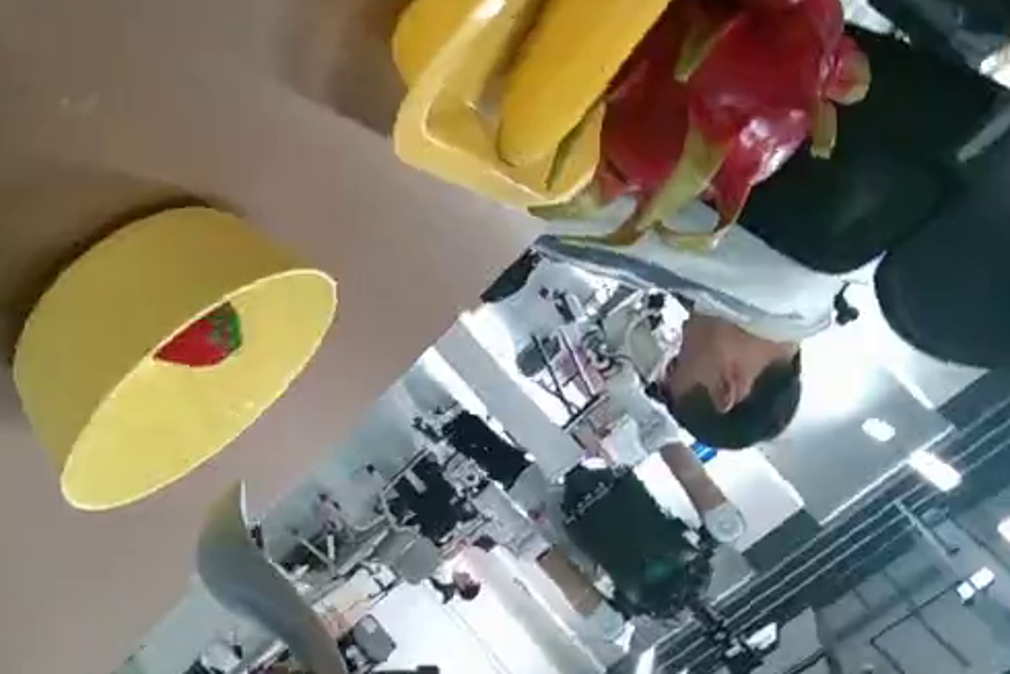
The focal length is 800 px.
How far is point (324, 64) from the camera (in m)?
0.258
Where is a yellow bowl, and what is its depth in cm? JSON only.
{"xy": [124, 417], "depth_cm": 30.4}
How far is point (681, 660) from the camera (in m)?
6.847
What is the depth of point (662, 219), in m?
0.353
